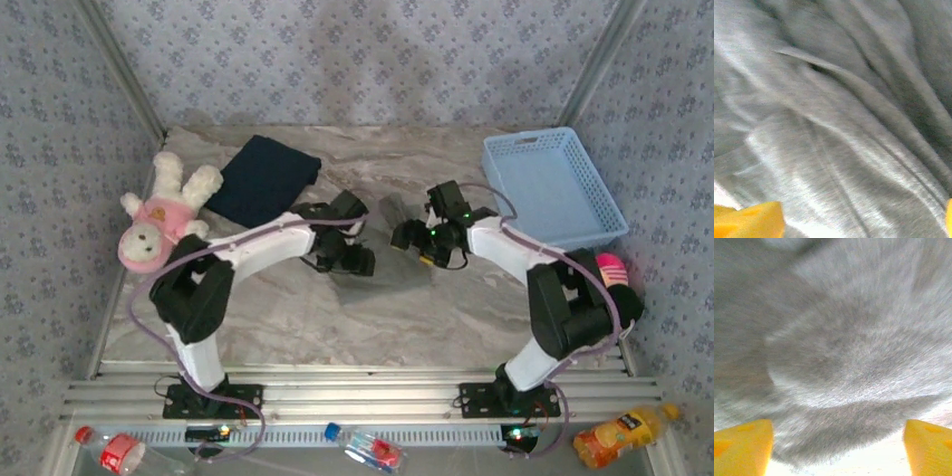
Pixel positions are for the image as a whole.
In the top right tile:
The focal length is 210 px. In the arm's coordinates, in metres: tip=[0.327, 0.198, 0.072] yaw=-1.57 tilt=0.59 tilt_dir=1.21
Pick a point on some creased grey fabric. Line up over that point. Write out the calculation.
Creased grey fabric: pixel (851, 135)
Where the gripper would land: (892, 183)
Error right in the image: about -0.019 m
Error up in the image: about 0.027 m
Image right, in the arm's axes = (cos(yaw), sin(yaw)) = (cos(-1.57), sin(-1.57)) = (0.001, -1.000)
Image up, in the arm's axes = (-sin(yaw), cos(yaw)) = (1.000, 0.001)
Move = error right * image right + error up * image up = -0.019 * (0.001, -1.000) + 0.027 * (1.000, 0.001) = (0.027, 0.019) m
New position = tip + move = (0.327, 0.198) + (0.027, 0.019) = (0.354, 0.217) m
Length of the move = sqrt(0.027^2 + 0.019^2) = 0.033 m
Lined up to begin with (within 0.02 m)? 0.033 >= 0.02, so no
